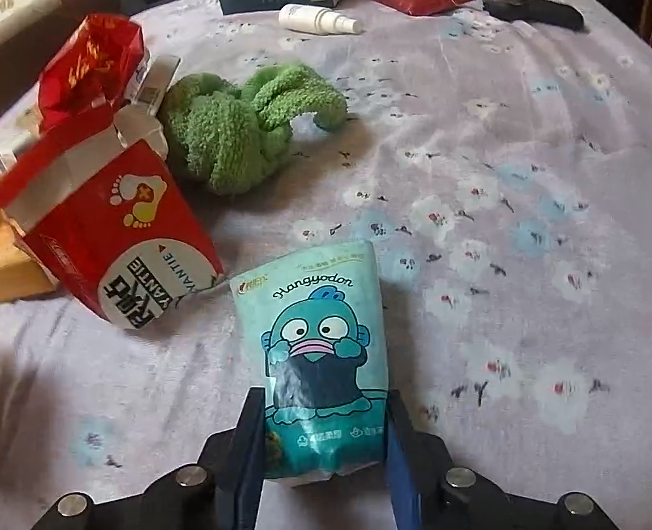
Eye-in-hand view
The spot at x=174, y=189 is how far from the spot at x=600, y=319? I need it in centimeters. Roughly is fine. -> They're about 18 cm apart.
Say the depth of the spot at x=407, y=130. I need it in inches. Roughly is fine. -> Roughly 9 in from the viewpoint.
